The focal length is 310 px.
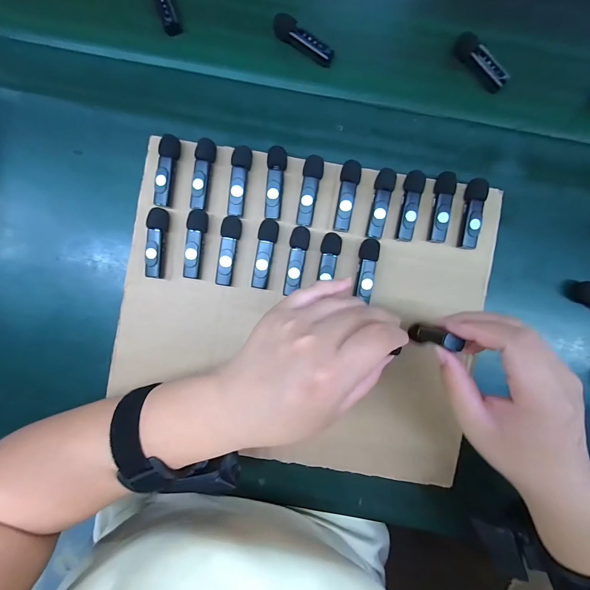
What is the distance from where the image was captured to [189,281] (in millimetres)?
307

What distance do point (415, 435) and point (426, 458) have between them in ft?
0.076

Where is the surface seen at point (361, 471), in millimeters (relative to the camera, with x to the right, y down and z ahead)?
(67, 177, 309)

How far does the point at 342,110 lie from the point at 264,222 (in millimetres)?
134

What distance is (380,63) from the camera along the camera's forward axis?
1.100ft

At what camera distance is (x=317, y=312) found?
7.79 inches

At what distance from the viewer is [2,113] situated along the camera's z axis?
307 millimetres

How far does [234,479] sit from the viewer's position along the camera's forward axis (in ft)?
0.811

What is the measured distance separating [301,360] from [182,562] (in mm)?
150

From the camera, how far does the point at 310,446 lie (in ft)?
1.008

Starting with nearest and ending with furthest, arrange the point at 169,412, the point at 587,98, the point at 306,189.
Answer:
the point at 169,412, the point at 306,189, the point at 587,98

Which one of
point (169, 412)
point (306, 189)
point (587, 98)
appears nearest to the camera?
point (169, 412)

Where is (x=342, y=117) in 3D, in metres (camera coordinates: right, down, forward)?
(0.046, -0.174, 0.302)

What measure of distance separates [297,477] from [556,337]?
0.962 ft

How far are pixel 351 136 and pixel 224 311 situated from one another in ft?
0.705

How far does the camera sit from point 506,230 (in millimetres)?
304

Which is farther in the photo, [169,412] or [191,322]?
[191,322]

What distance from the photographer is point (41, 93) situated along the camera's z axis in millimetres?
305

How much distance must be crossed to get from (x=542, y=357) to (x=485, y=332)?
3.1cm

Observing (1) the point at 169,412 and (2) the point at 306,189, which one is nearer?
(1) the point at 169,412

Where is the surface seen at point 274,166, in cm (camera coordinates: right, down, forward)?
(-1.9, -12.1, 29.1)

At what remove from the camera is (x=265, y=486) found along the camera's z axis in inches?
12.02

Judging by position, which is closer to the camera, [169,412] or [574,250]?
[169,412]
